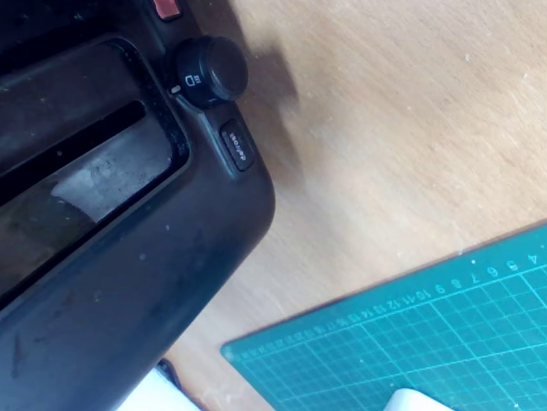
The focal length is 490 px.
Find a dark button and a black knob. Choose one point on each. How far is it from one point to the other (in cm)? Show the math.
Dark button: pixel (232, 132), depth ≈ 28.7 cm
Black knob: pixel (212, 72), depth ≈ 25.1 cm
Offset across the image ≈ 2.7 cm
Depth offset = 28.7 - 25.1 = 3.6 cm
Straight-line distance = √(offset across the image² + depth offset²) = √(2.7² + 3.6²) = 4.5 cm
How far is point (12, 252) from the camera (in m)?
0.187
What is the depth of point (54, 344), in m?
0.193
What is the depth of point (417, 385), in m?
0.419
